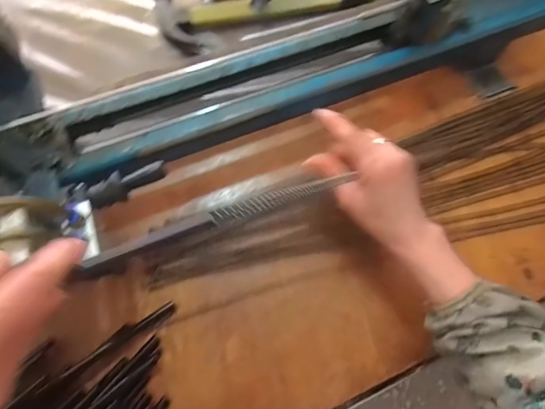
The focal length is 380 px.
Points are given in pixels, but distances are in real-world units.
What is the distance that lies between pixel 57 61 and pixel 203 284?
0.39 m

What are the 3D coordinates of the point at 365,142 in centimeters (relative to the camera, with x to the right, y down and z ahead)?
(8.5, -5.8, 34.2)

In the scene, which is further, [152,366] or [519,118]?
[519,118]

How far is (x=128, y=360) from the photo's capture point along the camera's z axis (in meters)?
0.39

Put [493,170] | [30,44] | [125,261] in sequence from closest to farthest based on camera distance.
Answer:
[125,261] < [493,170] < [30,44]

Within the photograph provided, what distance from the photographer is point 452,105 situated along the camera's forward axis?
51.0 centimetres

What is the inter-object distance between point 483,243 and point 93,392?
17.69 inches

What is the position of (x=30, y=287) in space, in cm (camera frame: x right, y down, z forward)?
(-12.2, 4.1, 19.7)

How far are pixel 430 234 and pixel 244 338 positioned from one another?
218 mm

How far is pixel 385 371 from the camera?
1.327 ft

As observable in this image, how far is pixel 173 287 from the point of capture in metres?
0.42

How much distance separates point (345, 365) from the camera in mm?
412

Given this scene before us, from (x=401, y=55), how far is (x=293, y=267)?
282 mm

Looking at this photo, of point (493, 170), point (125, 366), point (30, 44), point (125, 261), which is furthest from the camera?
point (30, 44)

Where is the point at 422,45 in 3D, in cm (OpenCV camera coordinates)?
(17.8, -18.8, 43.1)

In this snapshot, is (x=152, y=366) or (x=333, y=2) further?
(x=333, y=2)

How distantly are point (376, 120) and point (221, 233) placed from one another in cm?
25.2

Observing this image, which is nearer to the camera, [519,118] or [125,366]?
[125,366]

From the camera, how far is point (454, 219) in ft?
1.50

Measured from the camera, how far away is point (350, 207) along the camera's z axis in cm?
36.2

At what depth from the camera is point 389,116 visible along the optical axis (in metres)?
0.50

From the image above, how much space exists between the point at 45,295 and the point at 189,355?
22.7cm

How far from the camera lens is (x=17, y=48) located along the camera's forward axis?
35.9 cm
